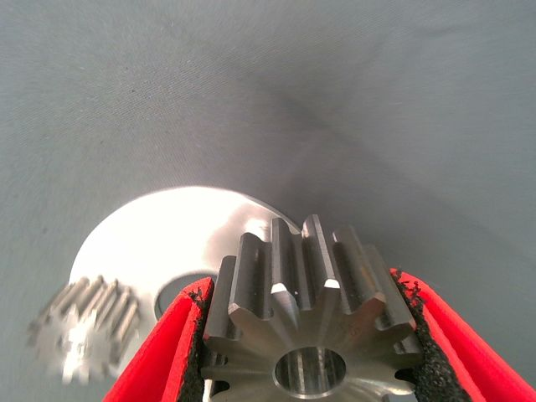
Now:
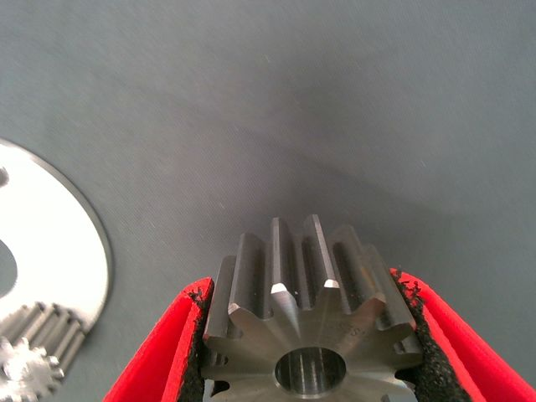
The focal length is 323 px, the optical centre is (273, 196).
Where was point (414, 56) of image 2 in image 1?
out of view
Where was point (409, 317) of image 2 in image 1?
on the gripper
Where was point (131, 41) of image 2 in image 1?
[419, 137]
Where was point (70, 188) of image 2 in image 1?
hidden
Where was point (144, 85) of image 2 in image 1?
[414, 175]
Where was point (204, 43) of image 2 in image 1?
[477, 146]
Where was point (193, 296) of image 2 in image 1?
on the gripper
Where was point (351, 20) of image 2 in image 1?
out of view
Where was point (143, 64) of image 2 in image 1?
[421, 157]
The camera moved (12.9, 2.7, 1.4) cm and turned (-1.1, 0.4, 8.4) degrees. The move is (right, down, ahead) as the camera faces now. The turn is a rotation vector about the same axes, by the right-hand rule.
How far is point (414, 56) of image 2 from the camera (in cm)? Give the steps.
Match in image 1: out of view, so can't triangulate
Depth by eye ≈ 16.1 cm
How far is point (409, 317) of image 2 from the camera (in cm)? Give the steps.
Match in image 1: it moves with the camera, so can't triangulate
Depth by eye ≈ 6.9 cm
